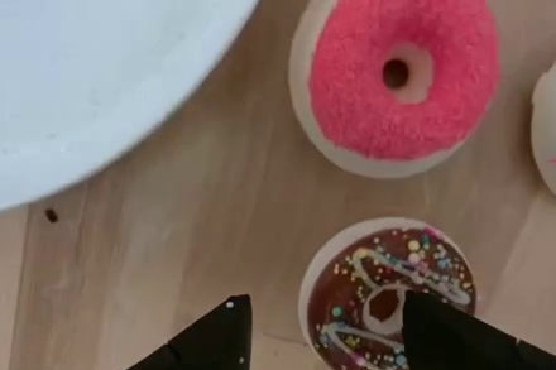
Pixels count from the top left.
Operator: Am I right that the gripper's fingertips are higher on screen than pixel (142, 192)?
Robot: No.
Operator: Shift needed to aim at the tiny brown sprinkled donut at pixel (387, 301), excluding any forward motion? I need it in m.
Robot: Move 0.016 metres right and 0.002 metres up to align with the tiny brown sprinkled donut at pixel (387, 301).
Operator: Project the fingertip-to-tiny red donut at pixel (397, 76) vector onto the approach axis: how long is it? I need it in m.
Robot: 0.010 metres or so.
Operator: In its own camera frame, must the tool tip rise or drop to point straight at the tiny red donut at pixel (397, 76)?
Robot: The gripper should go up.
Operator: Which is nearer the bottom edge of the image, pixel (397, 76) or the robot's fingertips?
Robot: The robot's fingertips are closer to the bottom edge than pixel (397, 76).
